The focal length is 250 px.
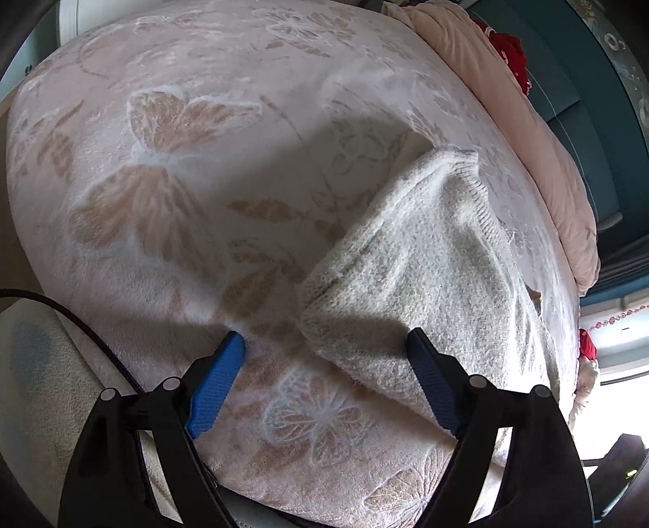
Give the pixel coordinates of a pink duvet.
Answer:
[527,122]

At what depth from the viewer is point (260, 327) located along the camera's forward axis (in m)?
0.114

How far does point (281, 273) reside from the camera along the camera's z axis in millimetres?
126

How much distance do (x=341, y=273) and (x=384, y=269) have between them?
2.8cm

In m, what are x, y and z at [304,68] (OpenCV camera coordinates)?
(-0.019, -0.183, 0.178)

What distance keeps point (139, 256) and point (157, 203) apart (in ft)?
0.092

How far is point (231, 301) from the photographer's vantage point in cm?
11.0

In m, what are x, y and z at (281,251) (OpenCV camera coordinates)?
(-0.022, -0.007, 0.128)

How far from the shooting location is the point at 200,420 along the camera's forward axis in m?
0.063

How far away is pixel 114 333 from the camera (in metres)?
0.079

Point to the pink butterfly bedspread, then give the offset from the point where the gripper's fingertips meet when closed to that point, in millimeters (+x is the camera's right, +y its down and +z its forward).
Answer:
[162, 183], offset (-82, -77, -27)

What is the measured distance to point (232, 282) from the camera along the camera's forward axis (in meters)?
0.112

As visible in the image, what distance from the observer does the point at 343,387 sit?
5.00 inches

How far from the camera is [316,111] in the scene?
0.552 feet

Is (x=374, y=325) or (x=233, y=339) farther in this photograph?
(x=374, y=325)

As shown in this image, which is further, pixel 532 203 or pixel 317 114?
pixel 532 203

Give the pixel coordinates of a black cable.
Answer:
[81, 325]

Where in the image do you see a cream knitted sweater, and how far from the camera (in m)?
[426,276], 0.152 m

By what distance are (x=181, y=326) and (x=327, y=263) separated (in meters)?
0.078

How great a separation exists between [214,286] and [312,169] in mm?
94

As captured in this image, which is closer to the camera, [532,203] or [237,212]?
[237,212]
